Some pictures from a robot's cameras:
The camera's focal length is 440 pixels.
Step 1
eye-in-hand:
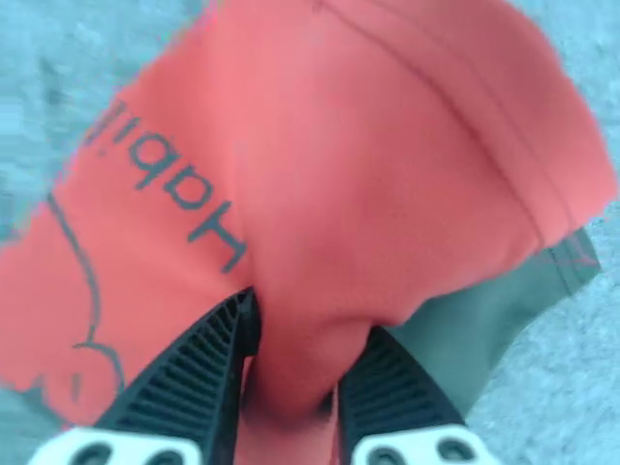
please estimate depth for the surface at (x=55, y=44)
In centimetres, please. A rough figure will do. About 16 cm
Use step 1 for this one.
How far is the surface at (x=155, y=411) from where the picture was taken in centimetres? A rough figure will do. About 8 cm
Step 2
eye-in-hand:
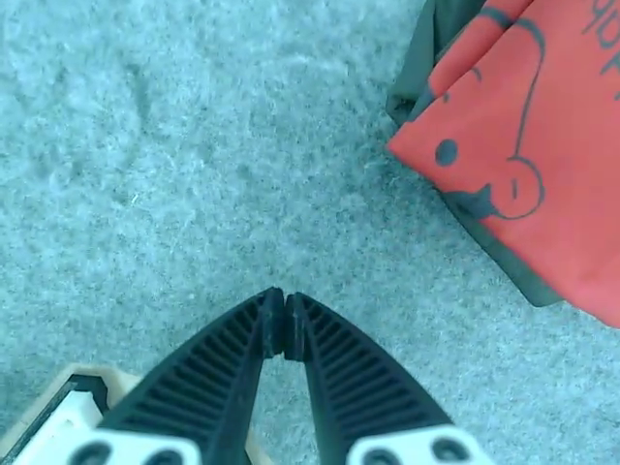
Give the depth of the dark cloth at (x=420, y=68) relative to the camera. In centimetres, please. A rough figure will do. About 18 cm
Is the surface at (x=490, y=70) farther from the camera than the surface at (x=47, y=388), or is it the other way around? The surface at (x=47, y=388)
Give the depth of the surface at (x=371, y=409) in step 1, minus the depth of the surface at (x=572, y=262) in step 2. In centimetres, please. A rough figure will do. -10 cm
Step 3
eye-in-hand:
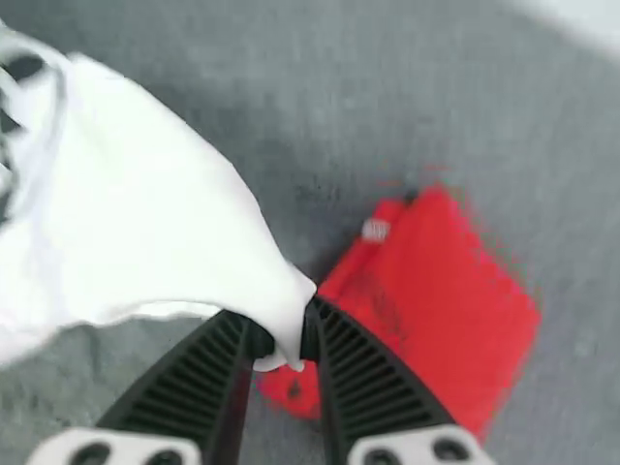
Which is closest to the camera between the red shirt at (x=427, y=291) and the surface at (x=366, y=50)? The red shirt at (x=427, y=291)
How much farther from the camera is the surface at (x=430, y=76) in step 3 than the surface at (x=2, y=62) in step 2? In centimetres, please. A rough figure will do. 20 cm
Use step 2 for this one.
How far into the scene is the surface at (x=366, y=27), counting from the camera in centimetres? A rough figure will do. About 19 cm
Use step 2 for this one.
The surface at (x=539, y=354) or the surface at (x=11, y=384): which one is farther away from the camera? The surface at (x=539, y=354)
